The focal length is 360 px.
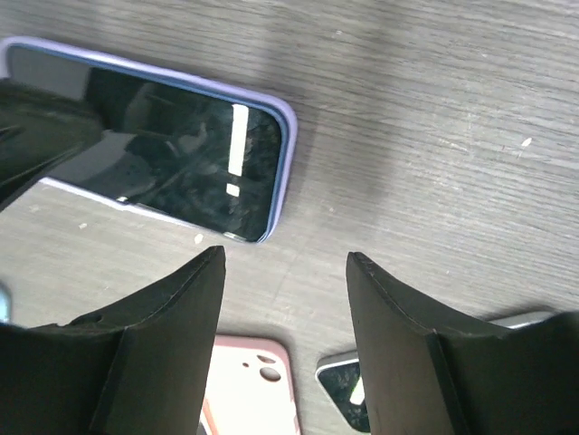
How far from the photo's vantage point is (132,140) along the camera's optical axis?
0.174 metres

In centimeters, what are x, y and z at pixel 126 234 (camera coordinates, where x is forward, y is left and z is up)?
(21.9, 10.2, -1.1)

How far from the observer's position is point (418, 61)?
0.145 meters

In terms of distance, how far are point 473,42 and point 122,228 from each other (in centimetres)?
20.8

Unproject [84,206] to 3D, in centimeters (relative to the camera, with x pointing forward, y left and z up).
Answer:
(21.6, 12.6, 0.7)

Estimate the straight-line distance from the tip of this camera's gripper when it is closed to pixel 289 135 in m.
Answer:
0.056

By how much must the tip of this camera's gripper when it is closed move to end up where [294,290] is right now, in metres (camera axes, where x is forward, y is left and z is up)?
(0.064, -0.005, -0.026)

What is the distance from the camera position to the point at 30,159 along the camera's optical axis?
147mm

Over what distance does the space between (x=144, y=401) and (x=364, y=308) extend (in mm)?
69

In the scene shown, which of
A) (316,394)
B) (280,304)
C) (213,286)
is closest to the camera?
(213,286)

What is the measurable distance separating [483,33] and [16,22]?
21.2cm

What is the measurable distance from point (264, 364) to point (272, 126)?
170mm

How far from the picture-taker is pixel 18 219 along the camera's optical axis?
0.762ft

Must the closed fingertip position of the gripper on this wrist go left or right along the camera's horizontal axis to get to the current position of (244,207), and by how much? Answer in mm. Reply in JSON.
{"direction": "left", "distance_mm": 20}

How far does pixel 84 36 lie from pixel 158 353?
0.163m

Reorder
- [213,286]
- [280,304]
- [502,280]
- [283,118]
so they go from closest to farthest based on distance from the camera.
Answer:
[213,286] < [283,118] < [502,280] < [280,304]

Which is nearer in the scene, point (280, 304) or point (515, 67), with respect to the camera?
point (515, 67)

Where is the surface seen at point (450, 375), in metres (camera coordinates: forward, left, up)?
(0.055, -0.025, -0.025)

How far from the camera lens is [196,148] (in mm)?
169

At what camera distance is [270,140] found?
0.524 feet

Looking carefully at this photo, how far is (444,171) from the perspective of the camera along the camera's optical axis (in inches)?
6.43

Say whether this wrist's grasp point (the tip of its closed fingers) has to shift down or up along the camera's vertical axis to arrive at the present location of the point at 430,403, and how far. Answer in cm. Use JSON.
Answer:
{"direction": "down", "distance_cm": 1.7}

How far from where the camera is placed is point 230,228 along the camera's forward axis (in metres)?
0.185

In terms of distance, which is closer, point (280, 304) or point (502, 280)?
point (502, 280)

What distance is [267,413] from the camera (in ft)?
0.899

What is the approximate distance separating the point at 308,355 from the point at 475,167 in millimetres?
156

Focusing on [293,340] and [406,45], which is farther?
[293,340]
